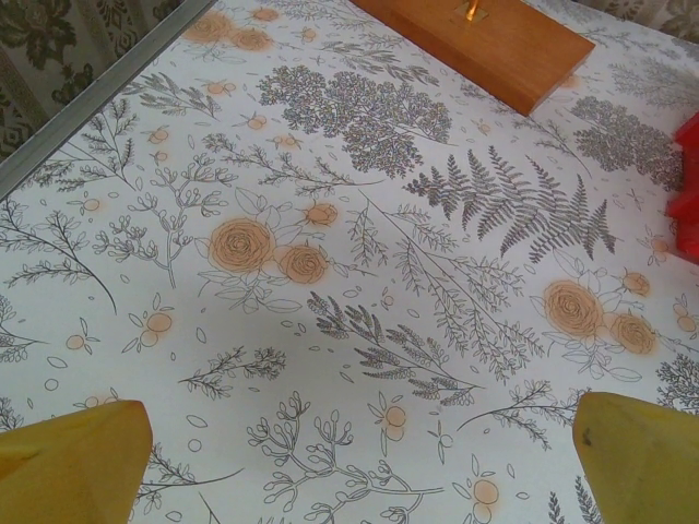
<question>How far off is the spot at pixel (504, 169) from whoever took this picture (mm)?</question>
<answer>roughly 327 mm</answer>
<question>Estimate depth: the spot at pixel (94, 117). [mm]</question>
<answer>roughly 300 mm</answer>
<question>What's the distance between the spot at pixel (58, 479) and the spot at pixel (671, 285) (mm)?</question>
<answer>roughly 353 mm</answer>
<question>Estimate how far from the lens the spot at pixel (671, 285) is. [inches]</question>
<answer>roughly 11.6 in</answer>
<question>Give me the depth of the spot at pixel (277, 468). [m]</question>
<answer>roughly 0.209 m</answer>
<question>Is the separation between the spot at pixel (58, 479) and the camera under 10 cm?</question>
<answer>yes</answer>
